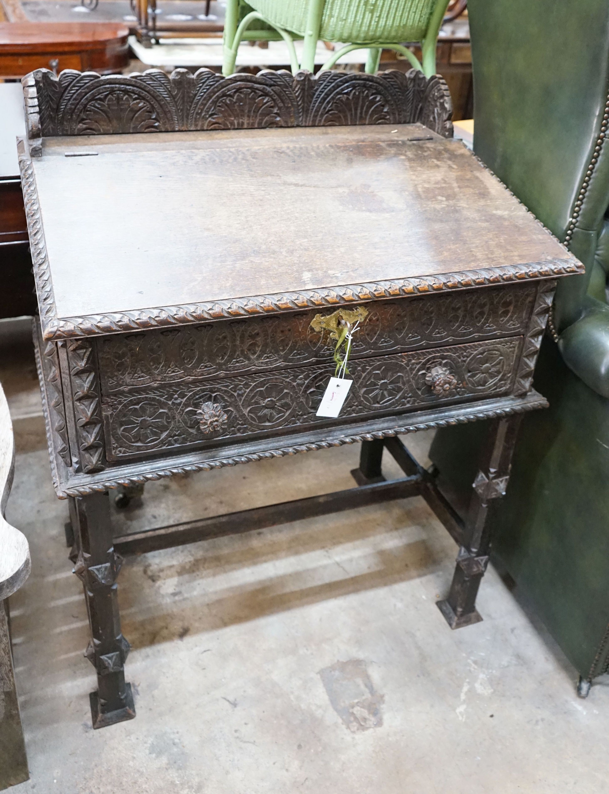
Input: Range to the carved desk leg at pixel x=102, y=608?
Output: 175 centimetres
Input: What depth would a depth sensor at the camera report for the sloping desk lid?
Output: 164 centimetres
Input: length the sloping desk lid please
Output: 75 centimetres
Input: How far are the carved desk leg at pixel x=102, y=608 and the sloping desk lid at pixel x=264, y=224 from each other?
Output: 66 centimetres
